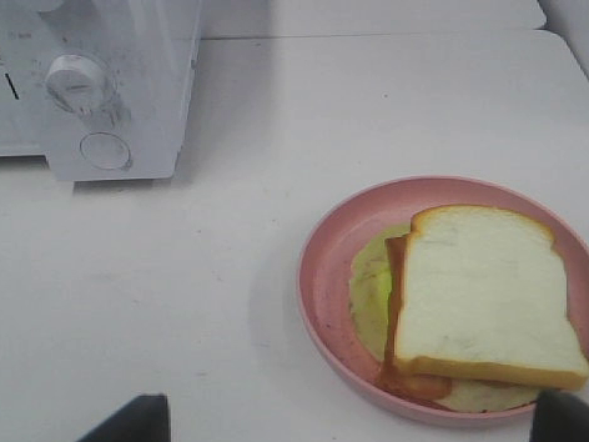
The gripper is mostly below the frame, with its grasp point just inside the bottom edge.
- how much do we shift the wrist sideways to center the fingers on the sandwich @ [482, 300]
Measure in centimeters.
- Right 8.6 centimeters.
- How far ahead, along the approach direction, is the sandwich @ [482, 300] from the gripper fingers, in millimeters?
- About 247 millimeters.
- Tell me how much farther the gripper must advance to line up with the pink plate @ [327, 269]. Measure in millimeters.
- About 323 millimeters.
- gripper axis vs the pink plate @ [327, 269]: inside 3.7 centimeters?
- Nope.
